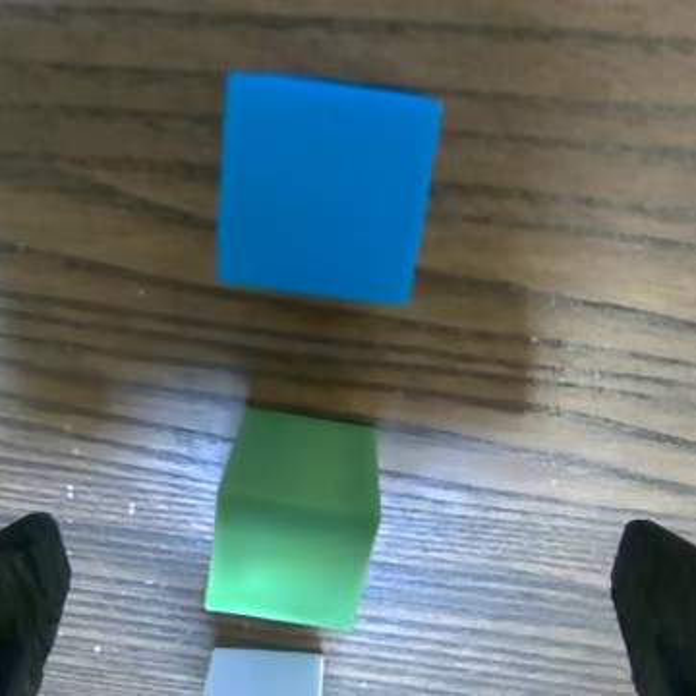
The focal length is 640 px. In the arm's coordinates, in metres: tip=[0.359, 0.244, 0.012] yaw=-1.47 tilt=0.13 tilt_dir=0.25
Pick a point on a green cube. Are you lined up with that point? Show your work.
Green cube: pixel (296, 521)
Going straight down, the gripper lands at: (337, 544)
Error right in the image ~ -0.007 m
Error up in the image ~ 0.005 m
Image right, in the arm's axes = (cos(yaw), sin(yaw)) = (cos(-1.47), sin(-1.47)) = (0.101, -0.995)
Image up, in the arm's axes = (-sin(yaw), cos(yaw)) = (0.995, 0.101)
Move = error right * image right + error up * image up = -0.007 * (0.101, -0.995) + 0.005 * (0.995, 0.101) = (0.004, 0.007) m
Goal = tip + move = (0.359, 0.244) + (0.004, 0.007) = (0.363, 0.251) m
Length of the move = sqrt(0.004**2 + 0.007**2) = 0.008 m
Lined up (within 0.02 m)? 0.008 < 0.02, so yes
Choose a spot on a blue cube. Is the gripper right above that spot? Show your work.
Blue cube: pixel (327, 142)
Going straight down, the gripper lands at: (337, 544)
Error right in the image ~ -0.003 m
Error up in the image ~ 0.061 m
Image right, in the arm's axes = (cos(yaw), sin(yaw)) = (cos(-1.47), sin(-1.47)) = (0.101, -0.995)
Image up, in the arm's axes = (-sin(yaw), cos(yaw)) = (0.995, 0.101)
Move = error right * image right + error up * image up = -0.003 * (0.101, -0.995) + 0.061 * (0.995, 0.101) = (0.060, 0.009) m
Goal = tip + move = (0.359, 0.244) + (0.060, 0.009) = (0.419, 0.253) m
Length of the move = sqrt(0.060**2 + 0.009**2) = 0.061 m
Lined up (within 0.02 m)? 0.061 >= 0.02, so no
